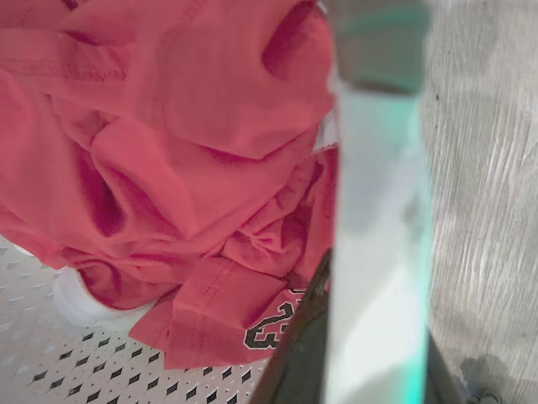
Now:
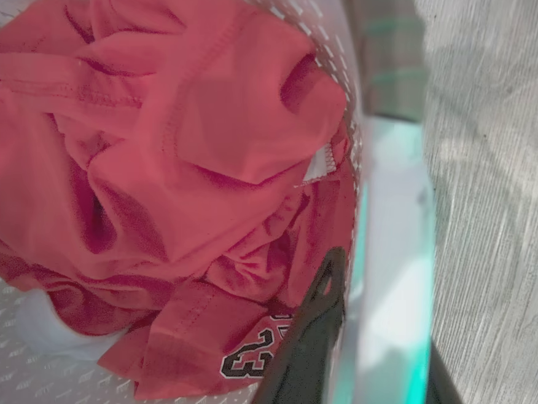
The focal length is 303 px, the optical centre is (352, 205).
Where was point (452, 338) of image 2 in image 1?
[467, 175]
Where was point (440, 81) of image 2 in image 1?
out of view
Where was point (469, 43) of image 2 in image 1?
out of view
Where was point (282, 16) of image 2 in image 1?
out of view
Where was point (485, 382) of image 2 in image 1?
[494, 208]
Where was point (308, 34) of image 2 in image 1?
out of view
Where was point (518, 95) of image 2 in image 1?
out of view
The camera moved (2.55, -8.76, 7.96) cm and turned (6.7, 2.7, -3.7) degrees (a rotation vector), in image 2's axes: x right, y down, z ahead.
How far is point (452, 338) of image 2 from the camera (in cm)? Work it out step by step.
Same point in image 1: (467, 175)
Lens distortion: small
Without the rotation = (467, 175) rotated by (-6.7, -2.7, 3.7) degrees = (451, 218)
Disparity in y = 218 - 338 = -120 px
Pixels from centre = 218 - 205 = 13 px
Depth = (focal length * move down - pixels from centre * move ahead) / disparity = (303 * (-8.76) - 13 * 7.96) / (-120) = (-2654.28 - 103.48) / (-120) = -2757.76 / (-120) = 23.0 cm
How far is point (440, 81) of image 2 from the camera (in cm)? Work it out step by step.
Same point in image 1: out of view, so can't triangulate
Depth ≈ 20.1 cm
